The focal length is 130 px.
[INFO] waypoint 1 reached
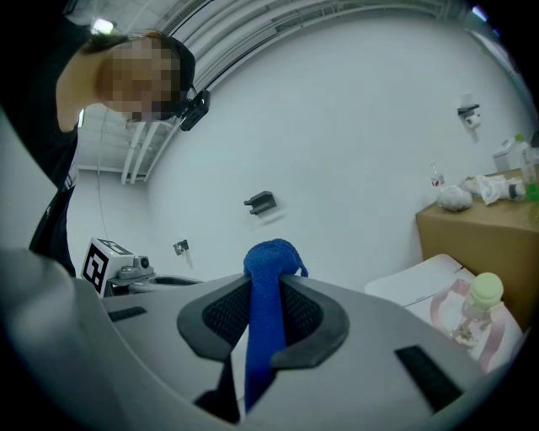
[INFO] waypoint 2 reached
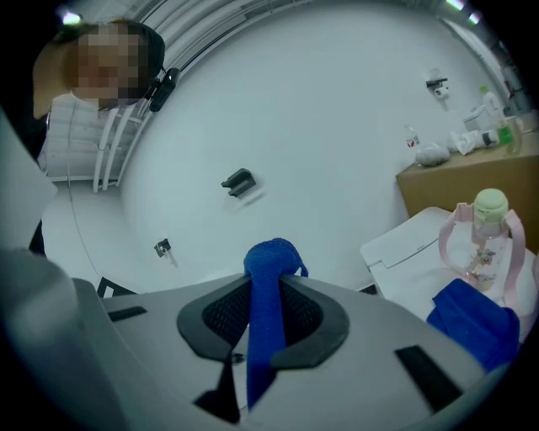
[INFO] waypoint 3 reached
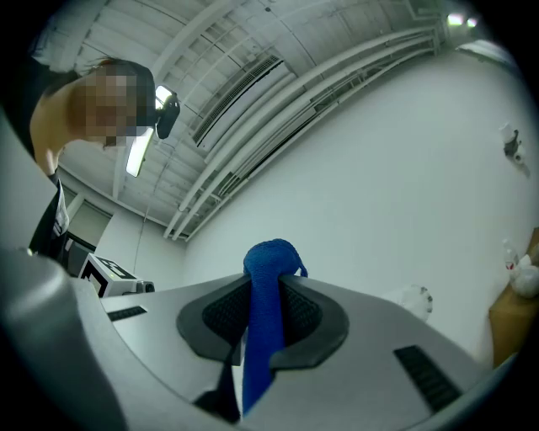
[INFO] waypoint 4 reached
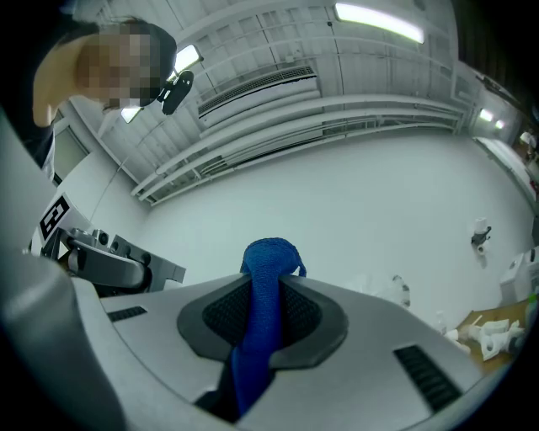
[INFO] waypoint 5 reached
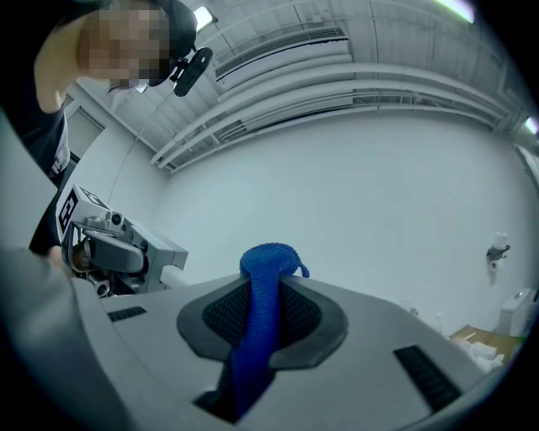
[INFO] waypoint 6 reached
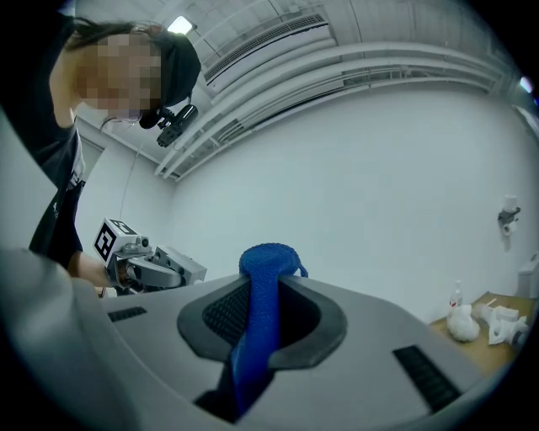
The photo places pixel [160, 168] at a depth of 177.9 cm.
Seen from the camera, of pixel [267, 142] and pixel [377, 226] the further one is pixel [267, 142].
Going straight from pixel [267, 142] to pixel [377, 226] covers 120.0 cm.
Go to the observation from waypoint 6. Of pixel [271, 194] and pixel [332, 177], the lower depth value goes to pixel [332, 177].
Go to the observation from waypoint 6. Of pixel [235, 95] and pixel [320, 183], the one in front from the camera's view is pixel [320, 183].
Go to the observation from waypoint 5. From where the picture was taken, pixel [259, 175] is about 110.3 cm away.
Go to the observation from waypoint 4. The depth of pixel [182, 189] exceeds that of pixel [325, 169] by 60.4 cm.
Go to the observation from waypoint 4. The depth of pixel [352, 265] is 58.6 cm.
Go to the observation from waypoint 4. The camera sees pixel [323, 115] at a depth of 101.9 cm.
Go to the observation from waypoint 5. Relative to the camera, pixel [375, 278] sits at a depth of 48.5 cm.
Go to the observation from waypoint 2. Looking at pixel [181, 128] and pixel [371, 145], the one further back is pixel [181, 128].
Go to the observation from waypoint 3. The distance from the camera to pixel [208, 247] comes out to 162.4 cm.
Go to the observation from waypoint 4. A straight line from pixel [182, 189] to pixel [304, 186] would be 172.4 cm long.
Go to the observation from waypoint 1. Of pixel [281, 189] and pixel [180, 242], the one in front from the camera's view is pixel [281, 189].
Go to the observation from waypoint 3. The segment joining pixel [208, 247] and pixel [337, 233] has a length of 158.8 cm.
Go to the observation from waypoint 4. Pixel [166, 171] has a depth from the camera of 153.7 cm.
